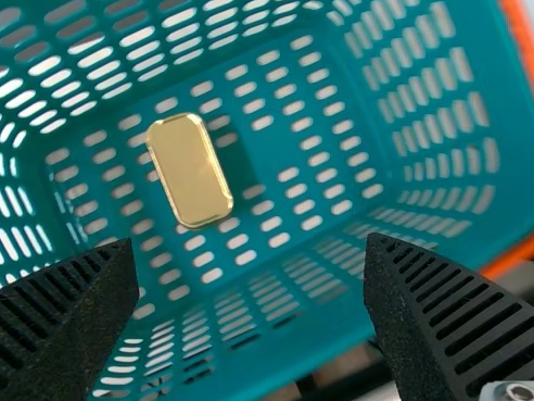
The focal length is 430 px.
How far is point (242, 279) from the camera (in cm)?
41.0
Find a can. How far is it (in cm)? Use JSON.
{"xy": [190, 170], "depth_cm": 35.9}
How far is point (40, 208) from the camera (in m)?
0.38
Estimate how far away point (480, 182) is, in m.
0.31
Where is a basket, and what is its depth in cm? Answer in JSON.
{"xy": [301, 126], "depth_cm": 42.0}
